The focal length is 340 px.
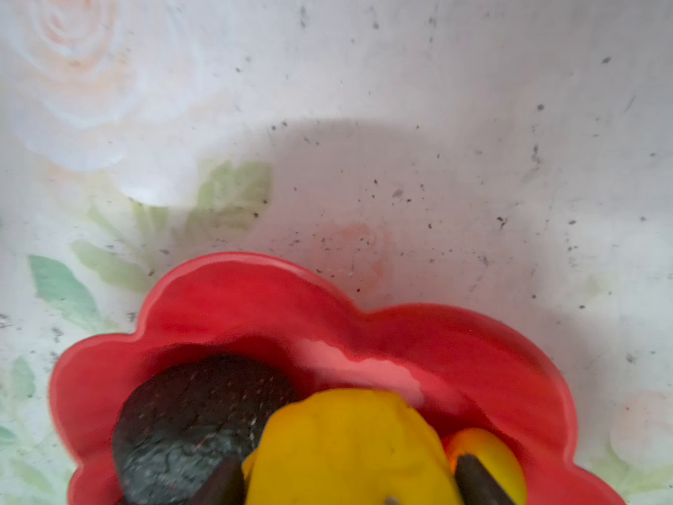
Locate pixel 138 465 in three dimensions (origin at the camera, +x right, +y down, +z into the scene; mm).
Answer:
(-78, 78, 134)

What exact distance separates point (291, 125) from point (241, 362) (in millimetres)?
103

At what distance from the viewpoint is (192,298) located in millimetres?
130

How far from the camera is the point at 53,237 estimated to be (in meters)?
0.186

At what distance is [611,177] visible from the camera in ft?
0.418

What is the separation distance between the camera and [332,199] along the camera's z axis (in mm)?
152

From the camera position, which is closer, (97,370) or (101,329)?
(97,370)

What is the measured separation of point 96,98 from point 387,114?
0.127 m

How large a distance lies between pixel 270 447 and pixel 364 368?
97mm

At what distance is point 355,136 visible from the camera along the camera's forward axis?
0.142m

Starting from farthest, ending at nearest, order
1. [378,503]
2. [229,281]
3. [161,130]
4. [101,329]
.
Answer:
[101,329] > [161,130] > [229,281] > [378,503]

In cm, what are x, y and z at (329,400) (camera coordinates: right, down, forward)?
(-0.2, 3.6, 8.7)

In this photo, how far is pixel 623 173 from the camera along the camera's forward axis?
0.126 m

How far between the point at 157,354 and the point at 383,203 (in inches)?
4.80

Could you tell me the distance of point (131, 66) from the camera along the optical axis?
0.498ft

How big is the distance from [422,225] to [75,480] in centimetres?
19.8

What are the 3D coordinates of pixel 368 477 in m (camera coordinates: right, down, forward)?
(0.007, 0.047, 0.073)

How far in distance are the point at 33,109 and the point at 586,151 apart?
236mm

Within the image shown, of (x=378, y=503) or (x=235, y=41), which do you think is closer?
(x=378, y=503)

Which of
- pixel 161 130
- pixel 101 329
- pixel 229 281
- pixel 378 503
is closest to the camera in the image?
pixel 378 503

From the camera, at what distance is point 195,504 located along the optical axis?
0.071 m

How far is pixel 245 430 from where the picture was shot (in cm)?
14.1

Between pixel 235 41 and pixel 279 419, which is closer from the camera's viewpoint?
pixel 279 419
